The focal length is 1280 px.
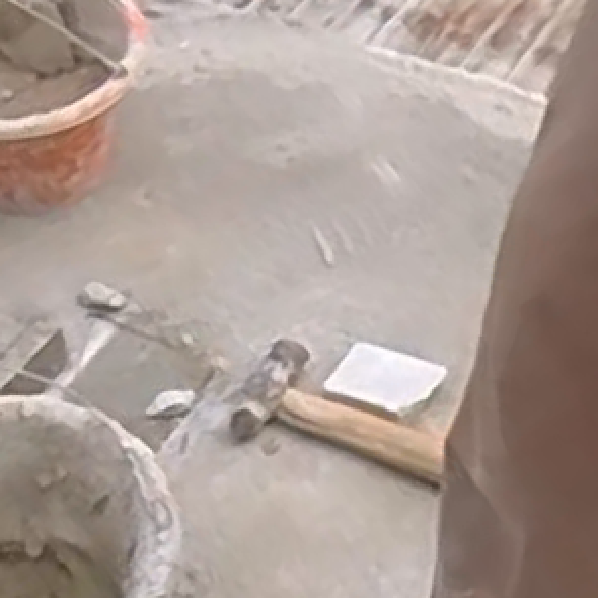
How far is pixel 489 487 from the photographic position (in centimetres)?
68.0

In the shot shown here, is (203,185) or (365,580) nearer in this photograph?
(365,580)

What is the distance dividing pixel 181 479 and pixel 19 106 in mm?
442

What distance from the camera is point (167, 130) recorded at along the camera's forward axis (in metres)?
1.44

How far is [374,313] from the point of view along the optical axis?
1.23 m

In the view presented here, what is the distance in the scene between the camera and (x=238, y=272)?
126.0 cm

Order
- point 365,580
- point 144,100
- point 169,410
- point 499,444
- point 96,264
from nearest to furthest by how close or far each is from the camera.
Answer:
point 499,444
point 365,580
point 169,410
point 96,264
point 144,100

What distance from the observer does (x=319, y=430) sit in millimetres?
1133

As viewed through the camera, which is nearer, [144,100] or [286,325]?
[286,325]

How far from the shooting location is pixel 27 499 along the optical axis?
0.99 meters

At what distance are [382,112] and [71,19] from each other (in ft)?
1.14

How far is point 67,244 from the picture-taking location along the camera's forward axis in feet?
4.29

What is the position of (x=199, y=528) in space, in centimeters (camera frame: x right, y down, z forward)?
(-8.3, 19.3, 106.9)

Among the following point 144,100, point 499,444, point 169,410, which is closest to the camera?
point 499,444

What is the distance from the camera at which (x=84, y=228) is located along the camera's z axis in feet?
4.35

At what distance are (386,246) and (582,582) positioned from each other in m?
0.61

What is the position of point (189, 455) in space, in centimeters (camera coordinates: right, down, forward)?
(-9.7, 13.8, 113.0)

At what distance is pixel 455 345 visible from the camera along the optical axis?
1188 millimetres

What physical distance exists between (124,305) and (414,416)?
30.4 cm

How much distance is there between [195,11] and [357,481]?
715 millimetres

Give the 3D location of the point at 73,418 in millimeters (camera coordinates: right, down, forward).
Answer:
(-166, 88, 939)

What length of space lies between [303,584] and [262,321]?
28.8 cm

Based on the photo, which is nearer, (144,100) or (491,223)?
(491,223)
